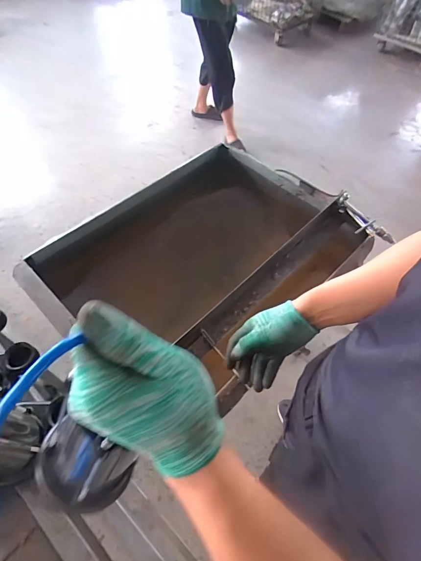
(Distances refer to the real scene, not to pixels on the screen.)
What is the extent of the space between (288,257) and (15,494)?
2.304 feet

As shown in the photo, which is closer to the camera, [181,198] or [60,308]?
[60,308]

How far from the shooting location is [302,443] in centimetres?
46.4

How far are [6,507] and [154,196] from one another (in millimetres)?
794

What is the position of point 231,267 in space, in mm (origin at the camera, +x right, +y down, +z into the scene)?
(66, -43, 1058)

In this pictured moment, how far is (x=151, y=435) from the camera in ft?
0.69

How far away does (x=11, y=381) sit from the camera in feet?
2.00

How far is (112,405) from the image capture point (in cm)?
19.6

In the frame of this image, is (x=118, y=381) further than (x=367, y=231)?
No

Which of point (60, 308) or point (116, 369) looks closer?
point (116, 369)

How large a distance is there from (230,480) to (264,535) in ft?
0.14

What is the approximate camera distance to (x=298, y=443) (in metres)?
0.48

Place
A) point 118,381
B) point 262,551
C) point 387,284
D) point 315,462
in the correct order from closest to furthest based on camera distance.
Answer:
point 118,381, point 262,551, point 315,462, point 387,284

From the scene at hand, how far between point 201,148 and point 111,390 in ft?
8.69

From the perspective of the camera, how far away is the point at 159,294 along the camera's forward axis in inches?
42.85

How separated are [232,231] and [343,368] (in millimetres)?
728

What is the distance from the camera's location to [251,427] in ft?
4.49

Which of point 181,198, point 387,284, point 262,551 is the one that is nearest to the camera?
point 262,551

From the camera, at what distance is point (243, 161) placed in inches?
42.31

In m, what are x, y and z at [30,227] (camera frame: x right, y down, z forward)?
(-1.070, -0.312, 1.964)

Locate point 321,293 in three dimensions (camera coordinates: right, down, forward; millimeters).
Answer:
(166, 20, 494)

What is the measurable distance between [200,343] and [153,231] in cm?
48.5

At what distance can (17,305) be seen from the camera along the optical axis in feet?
5.43
